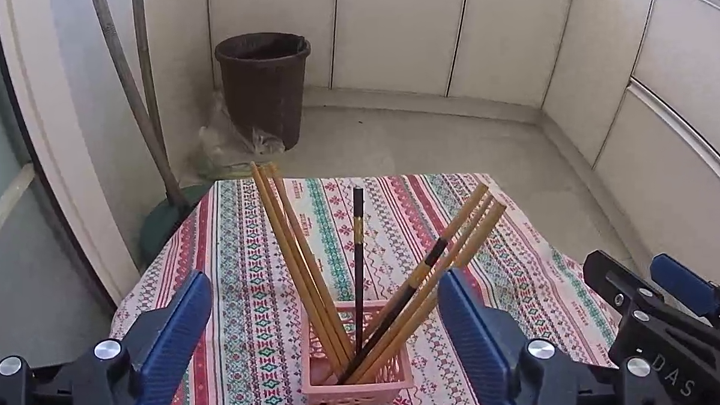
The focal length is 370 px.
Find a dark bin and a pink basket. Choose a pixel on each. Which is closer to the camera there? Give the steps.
Dark bin: at (262, 66), depth ~ 85.6 cm
Pink basket: at (328, 402), depth ~ 24.4 cm
Comparison: 24.4 < 85.6
Closer: pink basket
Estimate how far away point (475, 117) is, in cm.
127.4
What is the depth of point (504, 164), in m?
1.075
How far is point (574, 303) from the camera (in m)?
0.381
